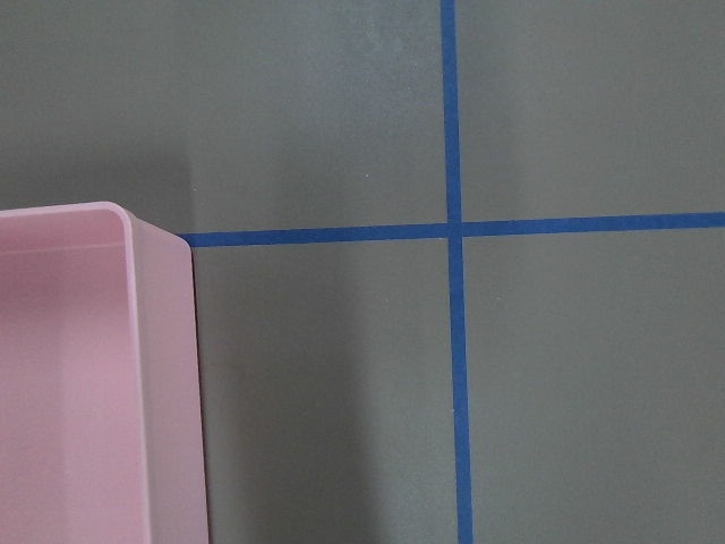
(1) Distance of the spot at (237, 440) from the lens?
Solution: About 14.8 in
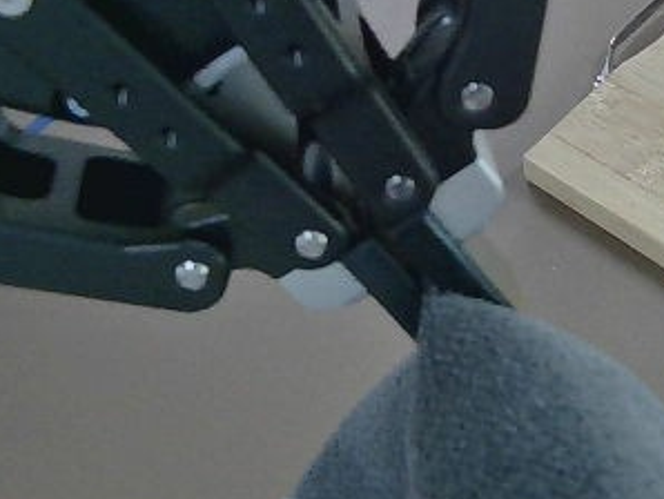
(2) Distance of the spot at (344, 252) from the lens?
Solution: About 6.9 in
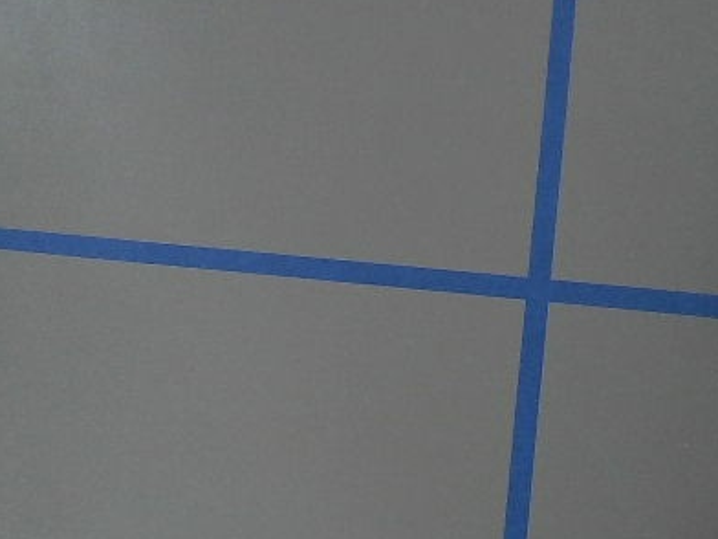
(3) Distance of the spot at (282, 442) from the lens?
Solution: About 14.7 in
